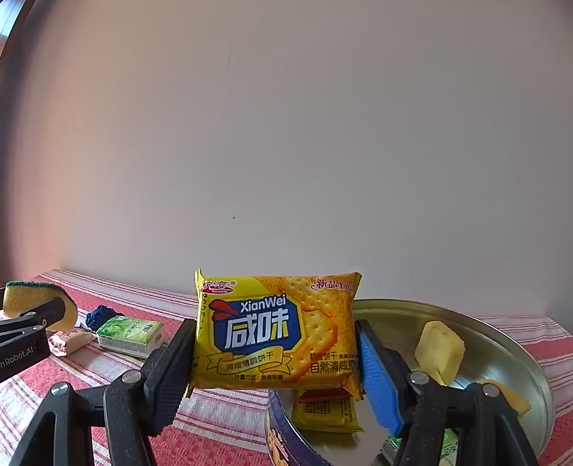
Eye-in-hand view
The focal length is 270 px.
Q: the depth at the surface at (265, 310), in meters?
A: Looks like 0.107 meters.
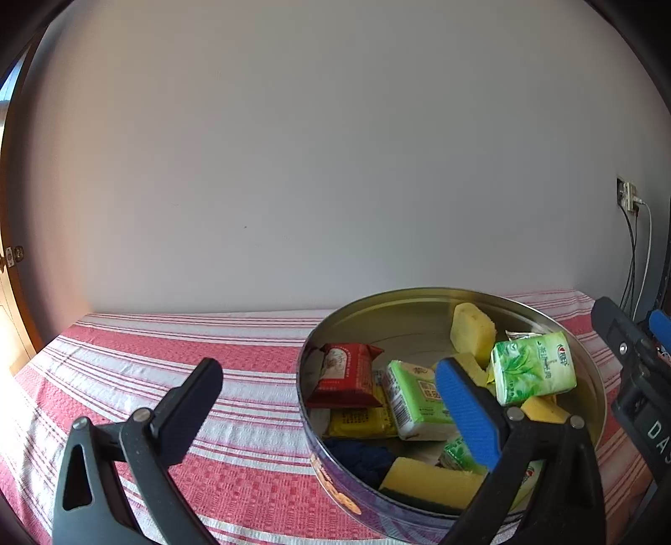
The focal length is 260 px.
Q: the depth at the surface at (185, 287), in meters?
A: Looks like 0.402 meters.
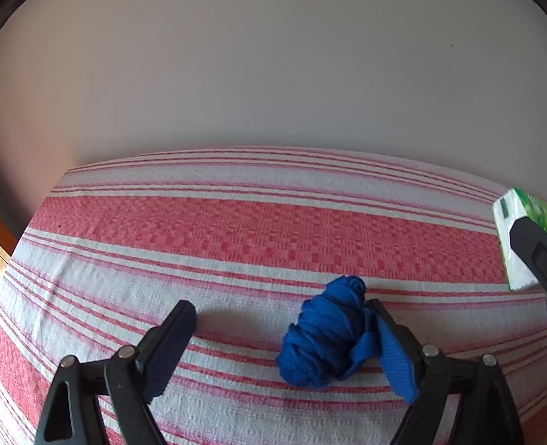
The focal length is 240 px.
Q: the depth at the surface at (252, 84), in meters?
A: Looks like 0.194 meters.
